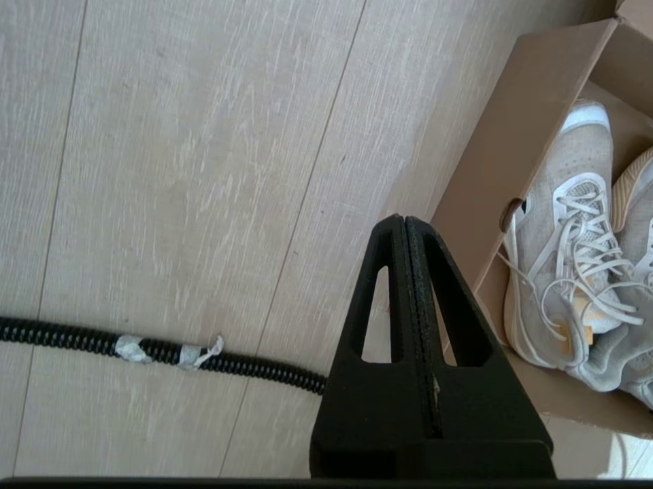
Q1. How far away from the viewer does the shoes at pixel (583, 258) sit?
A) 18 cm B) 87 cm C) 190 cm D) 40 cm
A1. D

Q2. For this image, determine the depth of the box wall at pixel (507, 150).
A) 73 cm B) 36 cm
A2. B

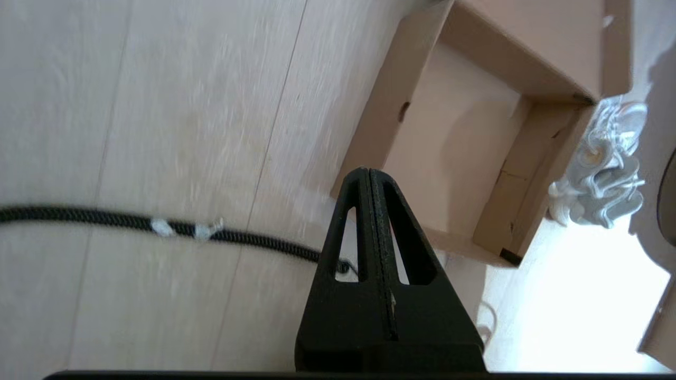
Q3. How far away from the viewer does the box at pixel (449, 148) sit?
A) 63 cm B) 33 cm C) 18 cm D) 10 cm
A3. A

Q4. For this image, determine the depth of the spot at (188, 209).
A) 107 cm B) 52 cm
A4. B

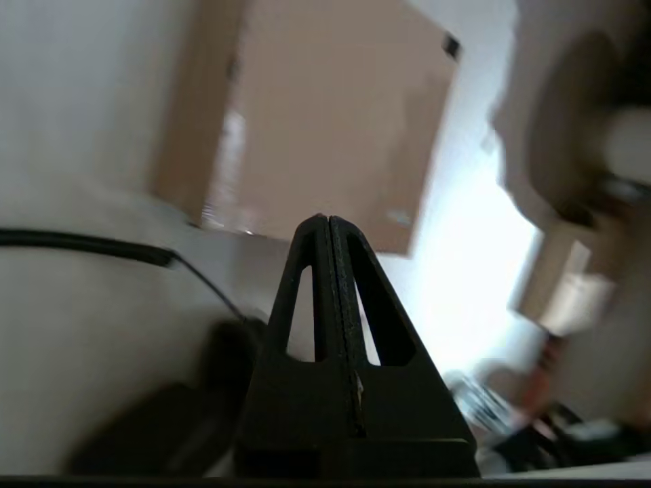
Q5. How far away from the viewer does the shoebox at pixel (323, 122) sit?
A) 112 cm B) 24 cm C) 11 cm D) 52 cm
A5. D

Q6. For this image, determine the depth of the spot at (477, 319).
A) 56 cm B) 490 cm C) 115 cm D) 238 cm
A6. C

